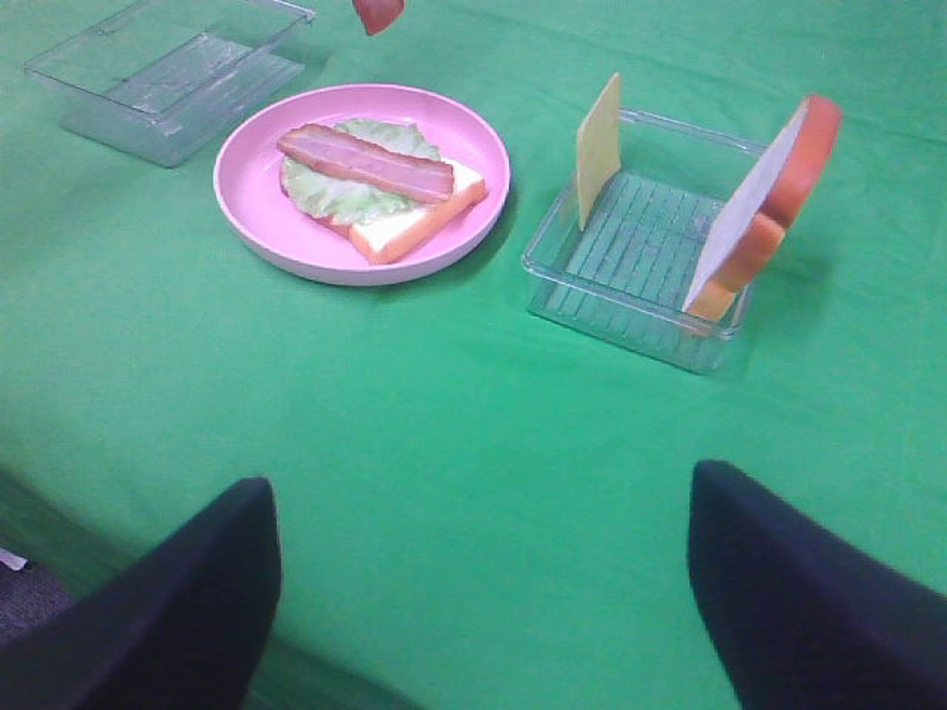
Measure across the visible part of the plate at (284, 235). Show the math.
Real size ≈ 20.0 cm
Edge pixels: (215, 184), (508, 184)
Apparent size = 508 - 215 = 293 px
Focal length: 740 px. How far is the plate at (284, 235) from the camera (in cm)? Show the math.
Depth = focal length * real size / apparent size = 740 * 20.0 / 293 = 50.5 cm
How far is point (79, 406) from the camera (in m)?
0.417
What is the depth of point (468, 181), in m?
0.527
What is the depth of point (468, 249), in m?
0.490
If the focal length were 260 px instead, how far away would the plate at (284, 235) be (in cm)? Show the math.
Depth = focal length * real size / apparent size = 260 * 20.0 / 293 = 17.7 cm
